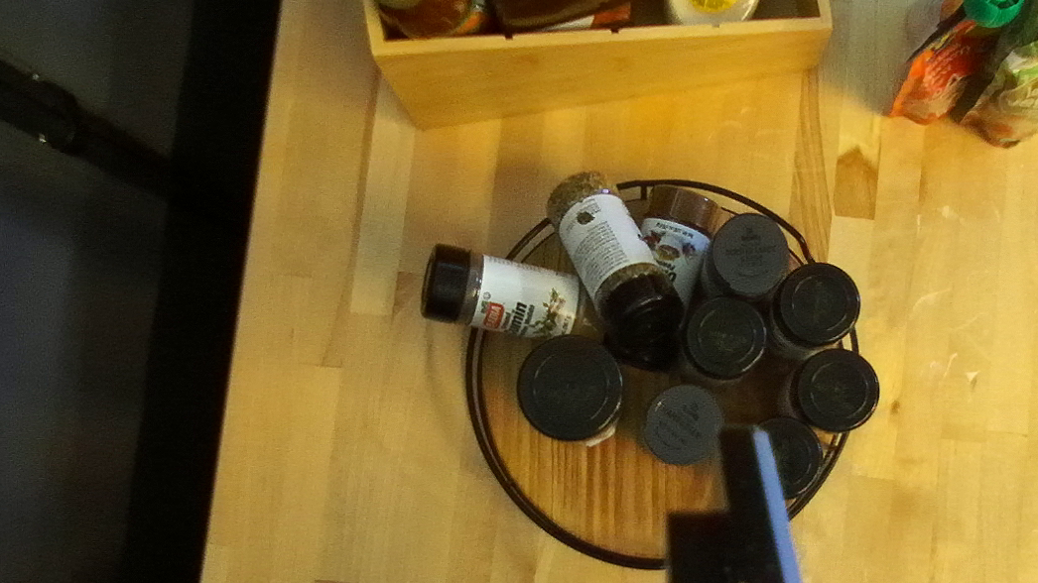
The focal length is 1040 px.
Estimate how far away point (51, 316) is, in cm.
73.4
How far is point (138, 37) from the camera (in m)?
0.828
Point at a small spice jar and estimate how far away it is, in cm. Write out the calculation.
Pixel: (565, 381)
Opposite edges: (517, 380), (622, 396)
Size in pixels = √((622 - 517)² + (396 - 380)²) = 106 px
Real size ≈ 5.4 cm
Depth = focal length · real size / size in pixels = 1040 · 5.4 / 106 = 53.0 cm
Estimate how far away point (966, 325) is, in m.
0.684
